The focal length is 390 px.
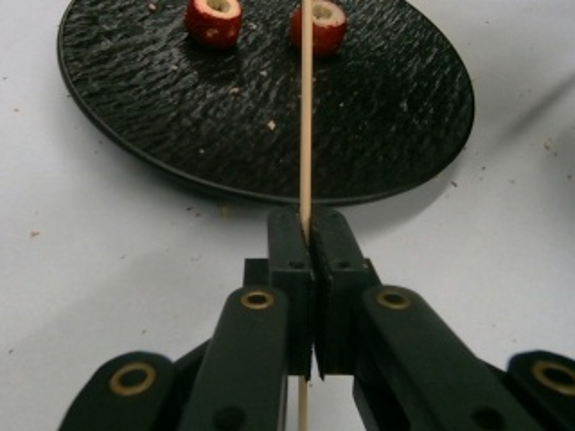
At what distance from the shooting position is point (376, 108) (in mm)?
203

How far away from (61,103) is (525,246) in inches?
8.86

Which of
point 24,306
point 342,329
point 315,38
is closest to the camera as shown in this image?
point 342,329

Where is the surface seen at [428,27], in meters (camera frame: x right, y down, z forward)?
(0.084, -0.113, 0.239)

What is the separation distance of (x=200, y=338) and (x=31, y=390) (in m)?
0.052

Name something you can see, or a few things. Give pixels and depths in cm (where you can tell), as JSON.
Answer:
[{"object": "thin wooden skewer", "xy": [304, 108]}, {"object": "round black plate", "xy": [178, 117], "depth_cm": 16.7}]

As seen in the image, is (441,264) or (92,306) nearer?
(92,306)

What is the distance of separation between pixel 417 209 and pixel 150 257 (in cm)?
12.0

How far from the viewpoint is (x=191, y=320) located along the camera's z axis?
0.133 metres

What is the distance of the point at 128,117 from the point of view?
0.504 ft

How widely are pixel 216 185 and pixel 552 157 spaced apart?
0.643 feet

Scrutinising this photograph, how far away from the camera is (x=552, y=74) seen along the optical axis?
28.1cm

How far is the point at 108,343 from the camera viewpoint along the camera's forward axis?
12.3cm

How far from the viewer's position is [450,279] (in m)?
0.165

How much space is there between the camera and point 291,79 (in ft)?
0.676

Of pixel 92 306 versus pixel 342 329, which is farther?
pixel 92 306

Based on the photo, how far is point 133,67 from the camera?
17.9 centimetres

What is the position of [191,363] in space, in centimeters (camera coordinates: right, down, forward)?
(-1.7, 2.6, 6.6)
